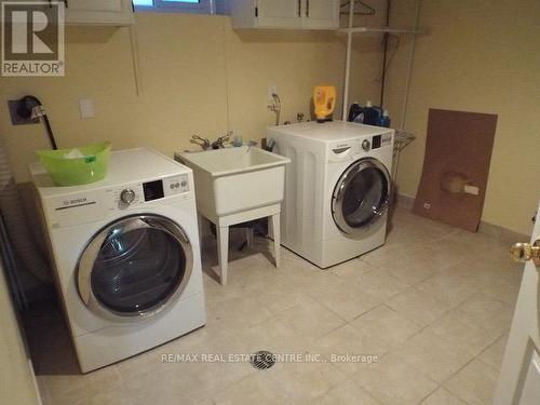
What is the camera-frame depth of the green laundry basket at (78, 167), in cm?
153.0
